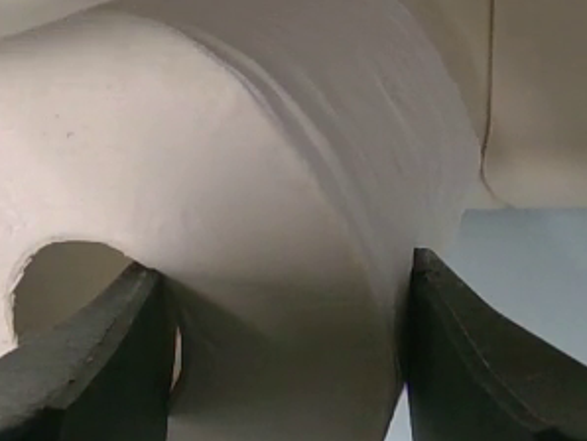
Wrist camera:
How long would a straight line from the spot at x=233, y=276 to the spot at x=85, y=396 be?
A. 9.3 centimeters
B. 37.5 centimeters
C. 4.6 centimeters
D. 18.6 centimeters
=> C.
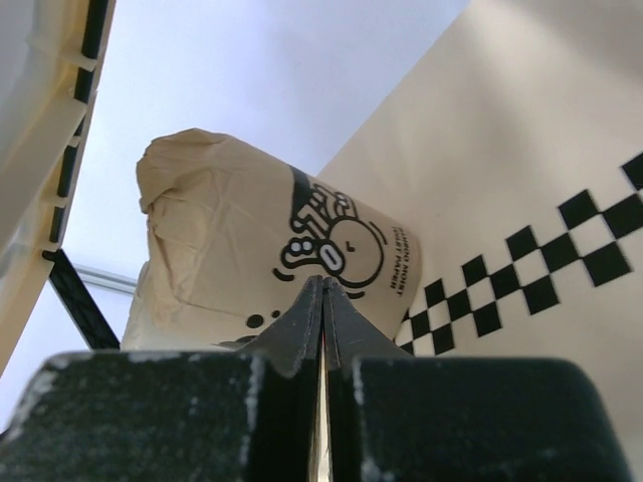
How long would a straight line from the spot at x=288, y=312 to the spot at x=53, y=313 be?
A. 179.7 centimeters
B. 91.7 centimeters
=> B.
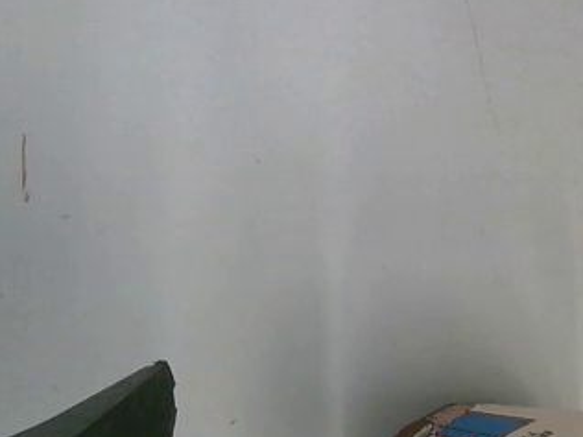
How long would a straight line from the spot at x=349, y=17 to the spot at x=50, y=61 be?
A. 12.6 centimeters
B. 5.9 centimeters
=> A.
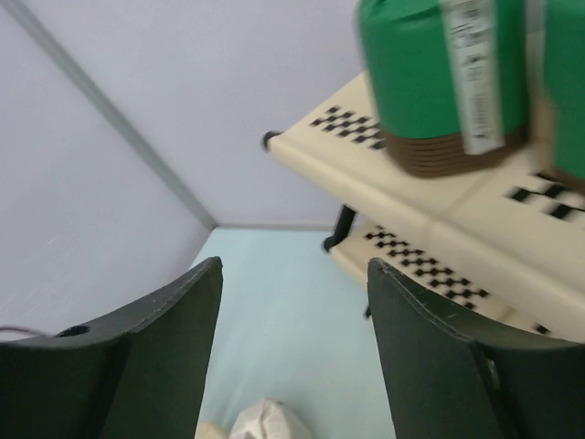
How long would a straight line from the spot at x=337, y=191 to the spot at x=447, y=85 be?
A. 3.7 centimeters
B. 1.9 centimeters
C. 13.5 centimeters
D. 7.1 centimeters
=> C.
